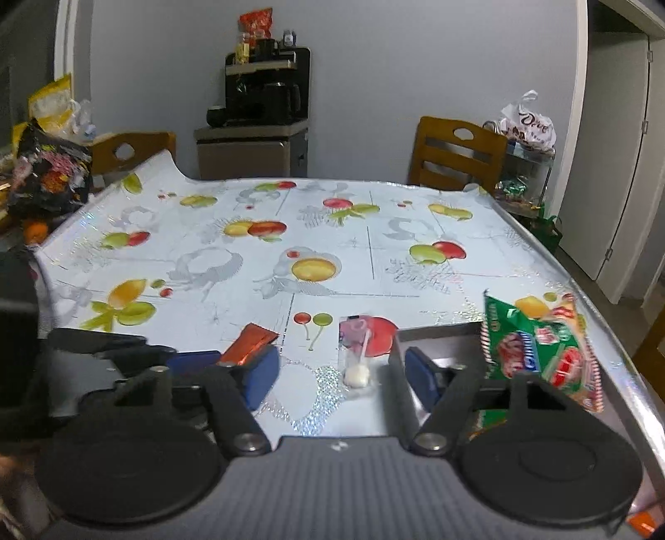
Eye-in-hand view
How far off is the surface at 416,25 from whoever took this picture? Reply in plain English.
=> Its depth is about 40.0 in.
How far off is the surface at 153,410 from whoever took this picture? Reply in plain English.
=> Its depth is about 2.3 in.
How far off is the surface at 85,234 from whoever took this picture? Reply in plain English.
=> Its depth is about 15.8 in.
